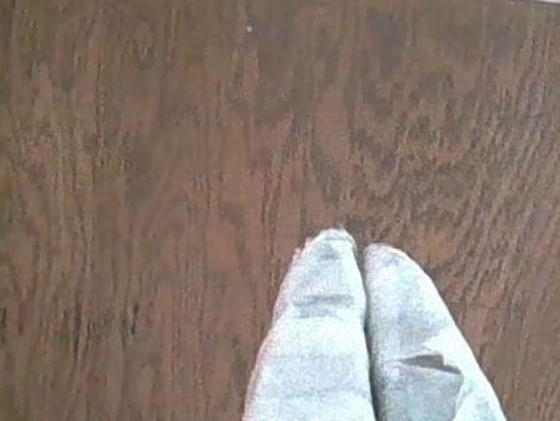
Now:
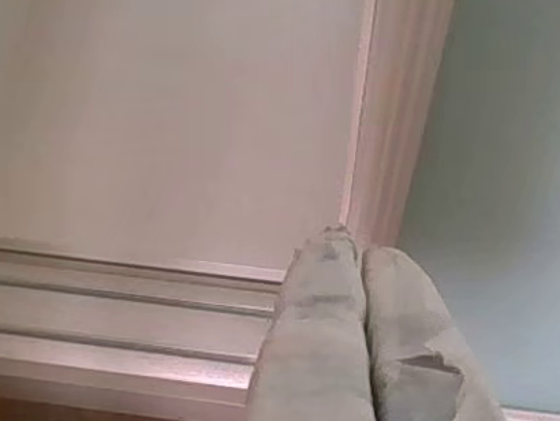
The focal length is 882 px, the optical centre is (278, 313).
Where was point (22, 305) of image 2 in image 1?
out of view
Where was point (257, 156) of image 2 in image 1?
out of view
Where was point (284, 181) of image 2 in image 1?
out of view
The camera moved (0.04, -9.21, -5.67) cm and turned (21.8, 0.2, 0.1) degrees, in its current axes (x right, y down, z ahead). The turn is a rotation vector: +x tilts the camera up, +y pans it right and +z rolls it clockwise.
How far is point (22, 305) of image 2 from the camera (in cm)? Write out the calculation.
Same point in image 1: out of view, so can't triangulate
Estimated depth ≈ 66.5 cm
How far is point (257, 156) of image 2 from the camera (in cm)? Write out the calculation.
Same point in image 1: out of view, so can't triangulate
Estimated depth ≈ 71.2 cm
